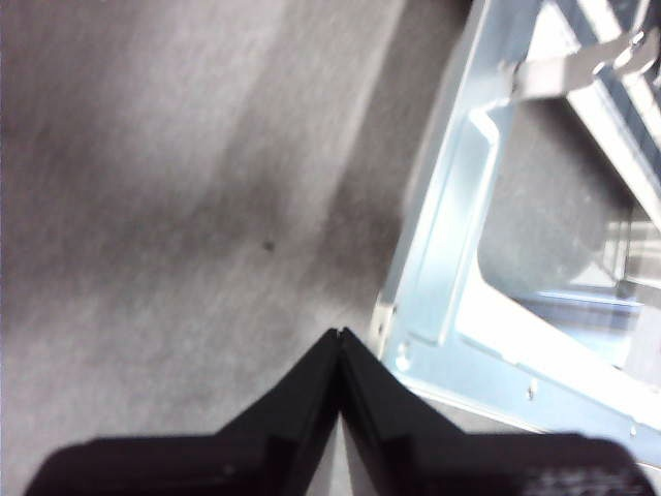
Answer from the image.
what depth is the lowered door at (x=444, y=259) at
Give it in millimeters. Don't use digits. one hundred thirty-nine millimetres
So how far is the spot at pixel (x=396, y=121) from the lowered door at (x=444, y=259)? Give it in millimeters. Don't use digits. seventy-four millimetres
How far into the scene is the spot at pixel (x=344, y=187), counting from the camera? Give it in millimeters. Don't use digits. one hundred seventy-three millimetres
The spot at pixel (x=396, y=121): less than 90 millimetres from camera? no
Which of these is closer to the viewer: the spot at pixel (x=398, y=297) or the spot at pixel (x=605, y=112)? the spot at pixel (x=398, y=297)
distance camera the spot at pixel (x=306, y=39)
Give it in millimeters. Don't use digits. one hundred sixty millimetres
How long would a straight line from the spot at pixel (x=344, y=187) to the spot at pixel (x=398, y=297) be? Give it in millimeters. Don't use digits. sixty millimetres
